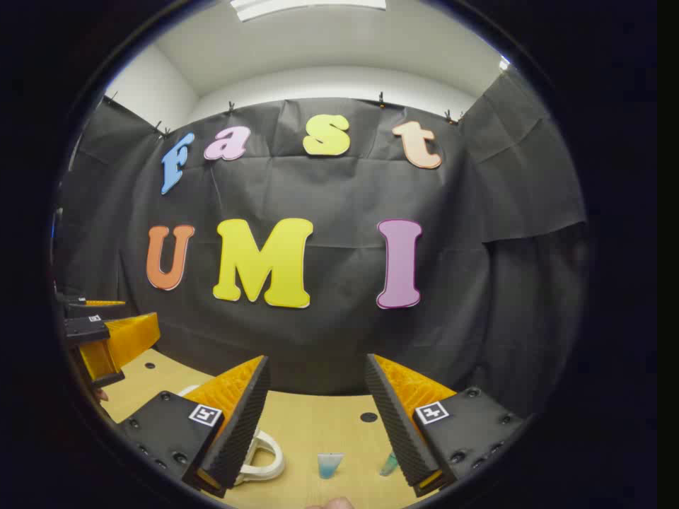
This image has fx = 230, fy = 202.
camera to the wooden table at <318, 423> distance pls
47.5 centimetres

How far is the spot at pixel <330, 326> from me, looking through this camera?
69.0 centimetres

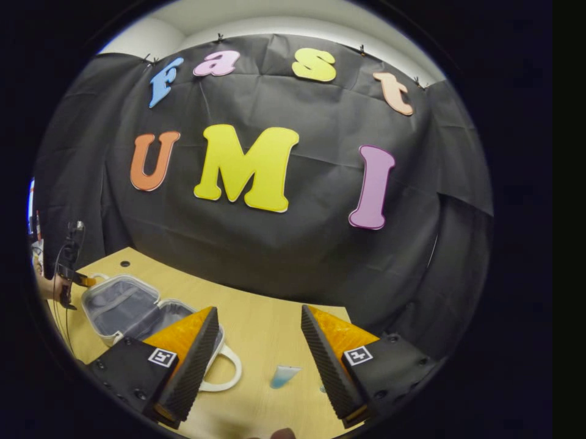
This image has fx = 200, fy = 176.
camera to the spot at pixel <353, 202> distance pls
64.5 centimetres

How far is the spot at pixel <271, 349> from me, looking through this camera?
43.4 centimetres

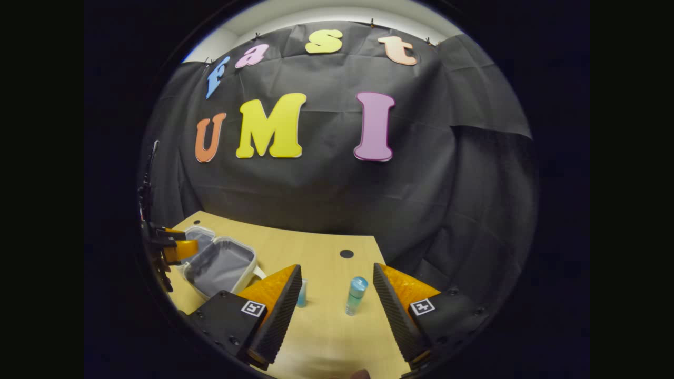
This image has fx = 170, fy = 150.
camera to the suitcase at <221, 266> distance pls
43.4 centimetres

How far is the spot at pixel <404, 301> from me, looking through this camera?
7.6 centimetres

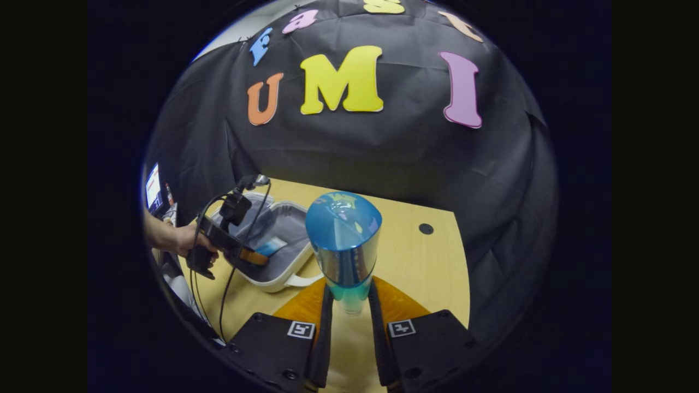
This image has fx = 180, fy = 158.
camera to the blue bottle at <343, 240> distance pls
7.1 centimetres

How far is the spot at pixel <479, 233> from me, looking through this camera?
66.7 centimetres

